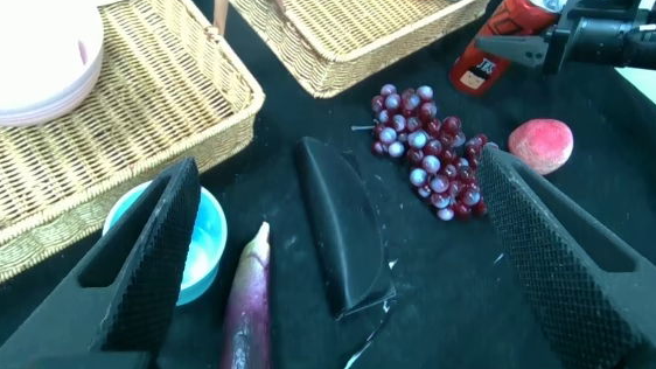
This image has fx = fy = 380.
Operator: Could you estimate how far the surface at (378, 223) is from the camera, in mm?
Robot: 383
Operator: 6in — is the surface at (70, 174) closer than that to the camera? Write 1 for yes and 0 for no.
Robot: 0
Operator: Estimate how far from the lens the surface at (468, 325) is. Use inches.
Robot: 15.3
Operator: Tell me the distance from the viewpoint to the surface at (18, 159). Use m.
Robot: 0.314
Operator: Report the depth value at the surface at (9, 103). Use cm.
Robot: 27.4
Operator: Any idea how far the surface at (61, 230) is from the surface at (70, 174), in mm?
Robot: 67
